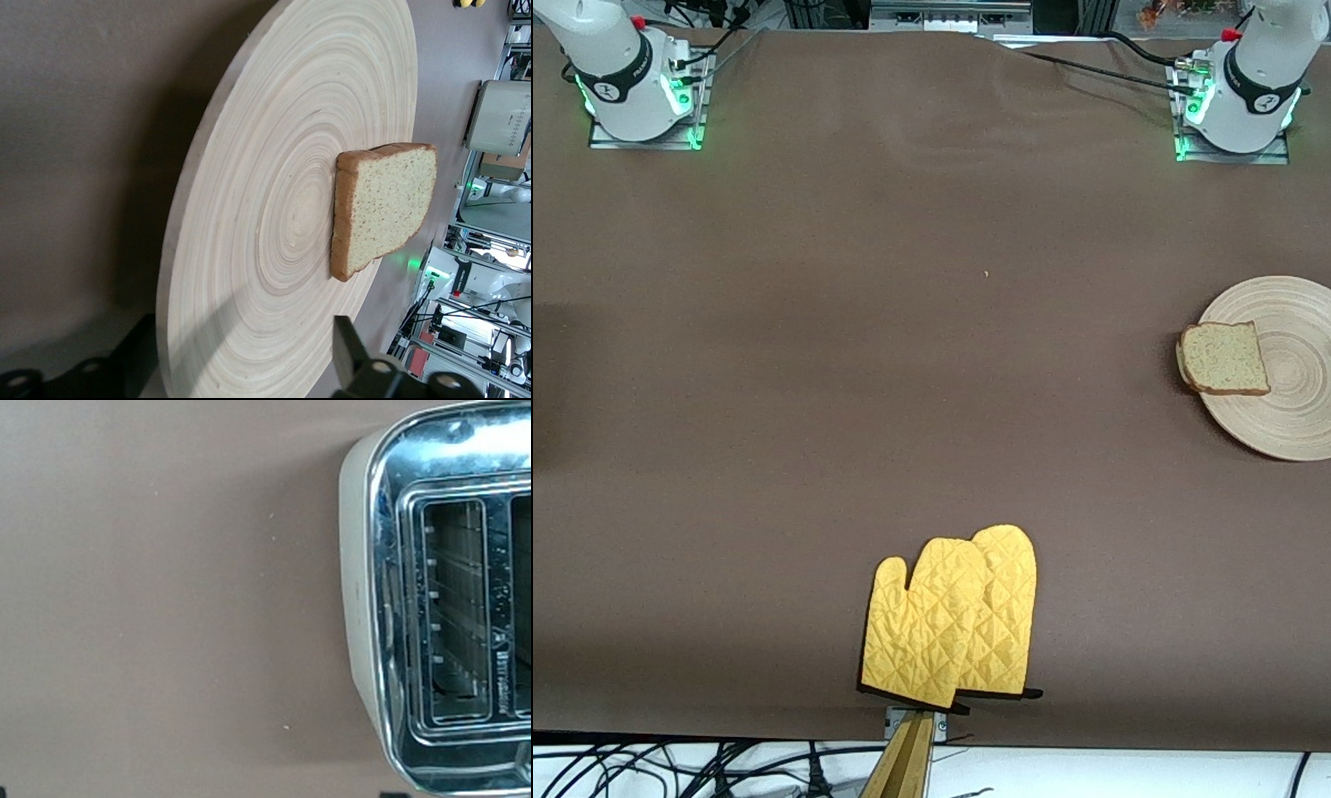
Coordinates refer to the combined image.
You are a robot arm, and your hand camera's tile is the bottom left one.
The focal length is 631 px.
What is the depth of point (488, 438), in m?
0.368
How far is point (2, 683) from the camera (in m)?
0.591
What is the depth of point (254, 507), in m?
0.559
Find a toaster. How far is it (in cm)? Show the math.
Pixel: (495, 615)
Edge pixels: (480, 400), (480, 794)
Size in the image = 794 - 400 = 394 px
True size ≈ 24.5 cm
Depth = focal length · true size / size in the image = 631 · 24.5 / 394 = 39.2 cm
